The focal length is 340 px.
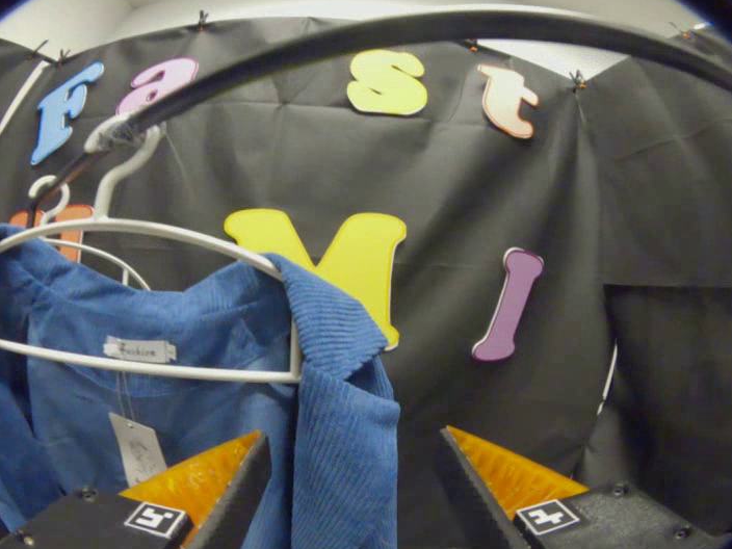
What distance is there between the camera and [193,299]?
0.191 meters

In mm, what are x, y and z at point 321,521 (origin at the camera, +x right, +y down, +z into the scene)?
(-22, 149, 131)

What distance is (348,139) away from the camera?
2.074 feet

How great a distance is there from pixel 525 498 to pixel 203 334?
0.188 m

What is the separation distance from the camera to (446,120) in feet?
2.245

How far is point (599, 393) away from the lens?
2.475 feet

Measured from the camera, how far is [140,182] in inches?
21.01

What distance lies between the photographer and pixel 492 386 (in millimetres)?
689

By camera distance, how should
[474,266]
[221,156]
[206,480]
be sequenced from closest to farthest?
[206,480] < [221,156] < [474,266]

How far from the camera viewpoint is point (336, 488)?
135 millimetres

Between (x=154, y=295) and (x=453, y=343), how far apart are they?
0.595 m

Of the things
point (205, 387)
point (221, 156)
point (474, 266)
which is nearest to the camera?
point (205, 387)

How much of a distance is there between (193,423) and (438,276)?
563 mm

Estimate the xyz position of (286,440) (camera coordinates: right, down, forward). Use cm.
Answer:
(-4.7, 11.2, 17.4)

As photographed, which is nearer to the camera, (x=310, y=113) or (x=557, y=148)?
(x=310, y=113)

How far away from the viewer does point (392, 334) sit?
2.098 feet

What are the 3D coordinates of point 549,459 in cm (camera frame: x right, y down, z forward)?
(54.5, 58.5, 71.7)

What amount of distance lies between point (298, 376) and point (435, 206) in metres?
0.563

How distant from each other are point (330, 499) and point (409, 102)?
0.794 m

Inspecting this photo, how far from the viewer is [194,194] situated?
1.857 feet

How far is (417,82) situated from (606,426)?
46.33 inches

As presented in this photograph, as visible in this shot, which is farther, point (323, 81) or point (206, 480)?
point (323, 81)
